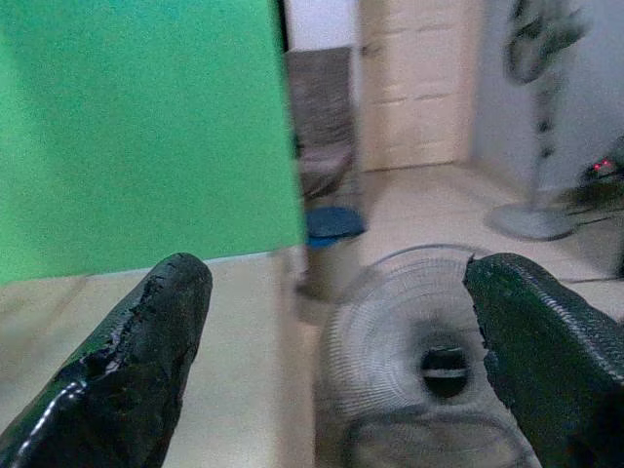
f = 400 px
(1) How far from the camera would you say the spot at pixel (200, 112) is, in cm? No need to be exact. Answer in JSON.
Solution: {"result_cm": 38}
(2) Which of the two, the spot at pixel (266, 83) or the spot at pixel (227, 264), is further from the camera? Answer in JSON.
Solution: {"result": "spot at pixel (227, 264)"}
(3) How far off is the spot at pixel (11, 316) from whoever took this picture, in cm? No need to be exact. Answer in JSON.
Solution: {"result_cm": 39}
